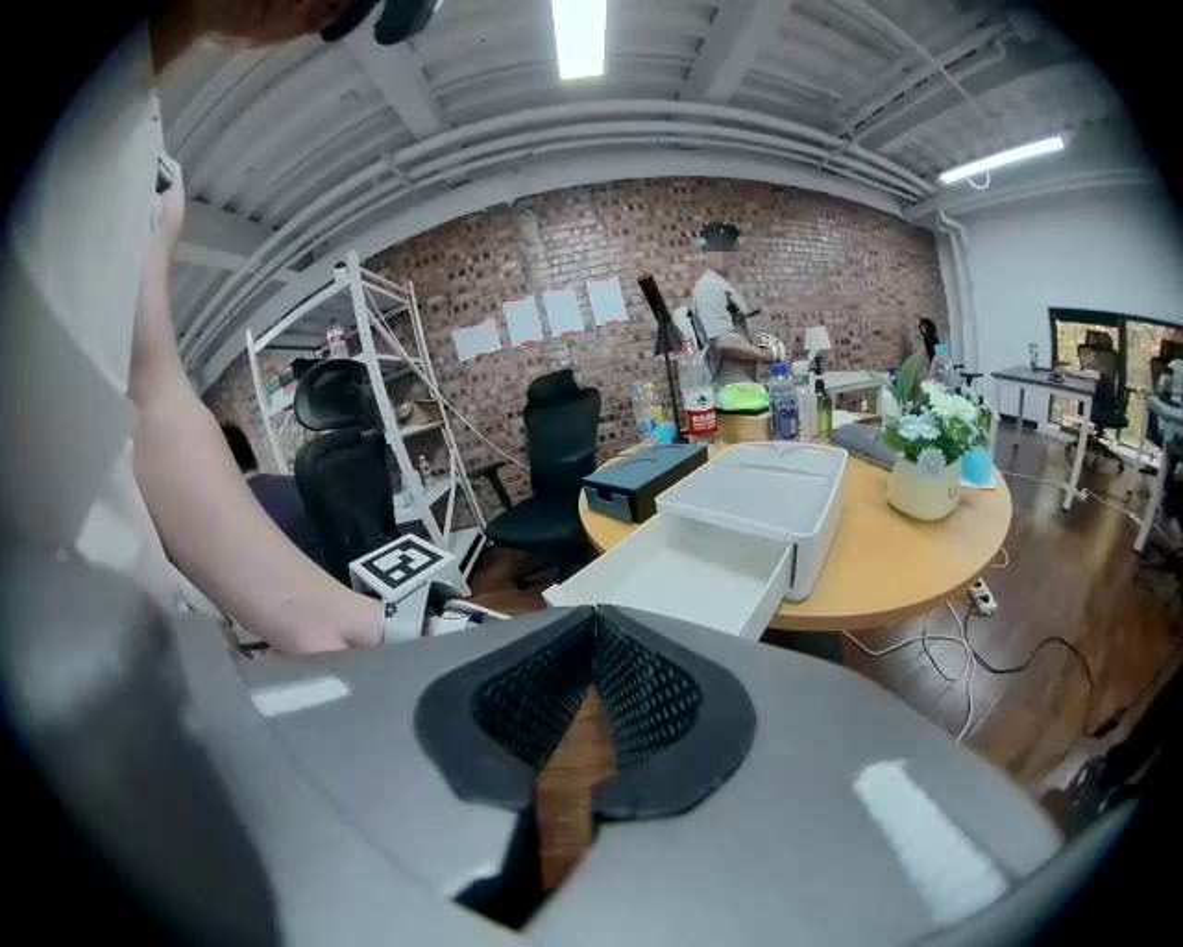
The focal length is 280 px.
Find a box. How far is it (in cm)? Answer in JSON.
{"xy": [621, 491], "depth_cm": 46.9}
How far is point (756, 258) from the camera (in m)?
1.520
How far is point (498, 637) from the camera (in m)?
0.080
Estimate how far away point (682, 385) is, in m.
0.719
